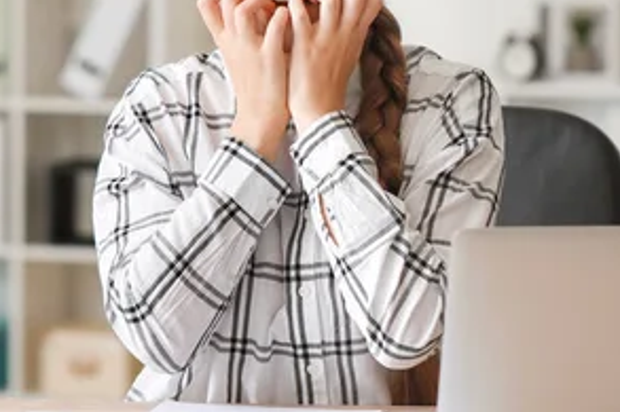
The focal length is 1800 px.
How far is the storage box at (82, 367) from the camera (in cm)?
452.7
